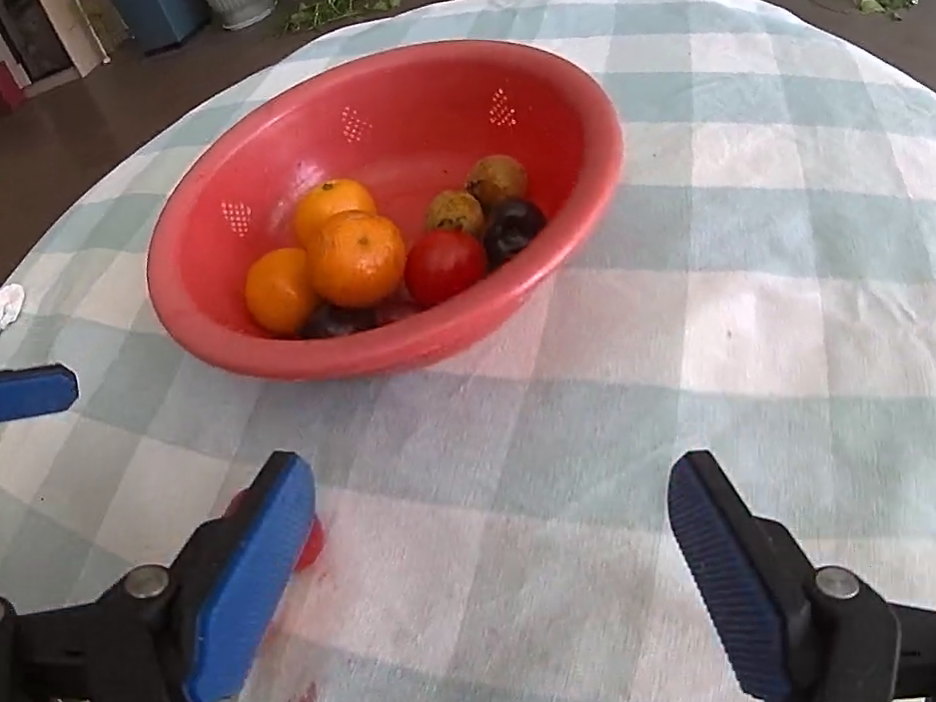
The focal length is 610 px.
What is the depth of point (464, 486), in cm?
19.5
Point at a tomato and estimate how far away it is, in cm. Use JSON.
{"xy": [445, 260], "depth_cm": 23.0}
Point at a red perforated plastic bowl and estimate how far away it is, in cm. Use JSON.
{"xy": [406, 120], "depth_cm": 30.4}
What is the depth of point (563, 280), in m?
0.246
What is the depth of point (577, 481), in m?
0.188
